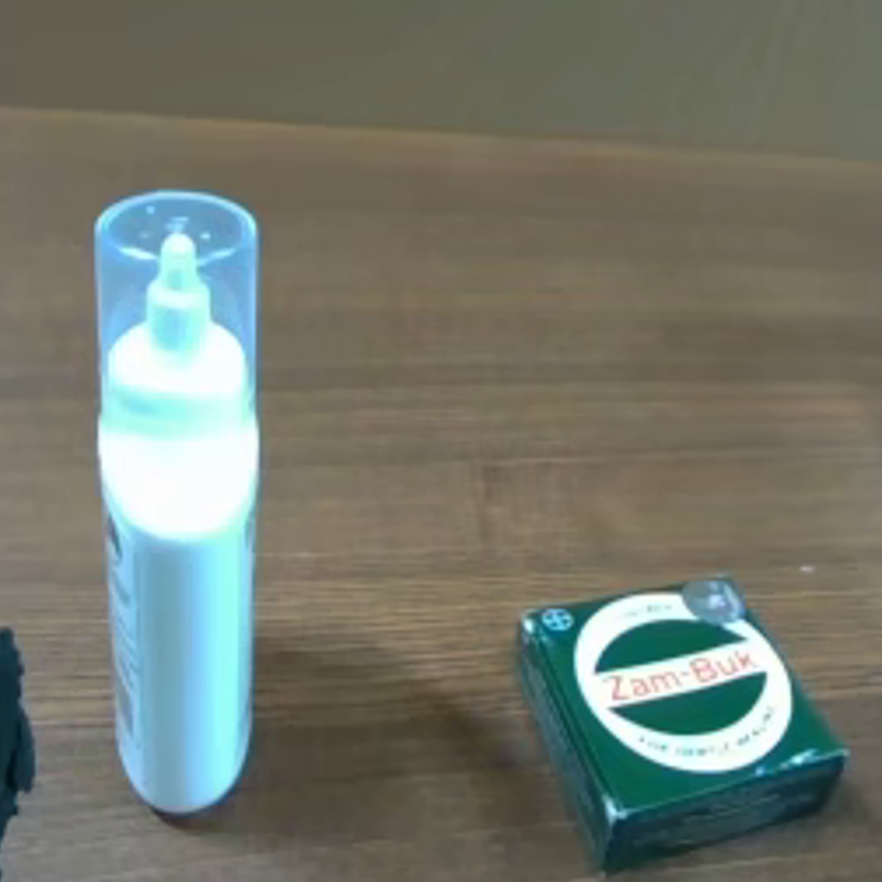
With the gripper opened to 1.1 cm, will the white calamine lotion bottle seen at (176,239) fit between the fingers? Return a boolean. false
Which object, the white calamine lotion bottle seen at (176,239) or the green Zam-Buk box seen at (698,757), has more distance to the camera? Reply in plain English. My answer is the green Zam-Buk box.
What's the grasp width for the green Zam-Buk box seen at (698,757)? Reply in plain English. It's about 6.5 cm across.
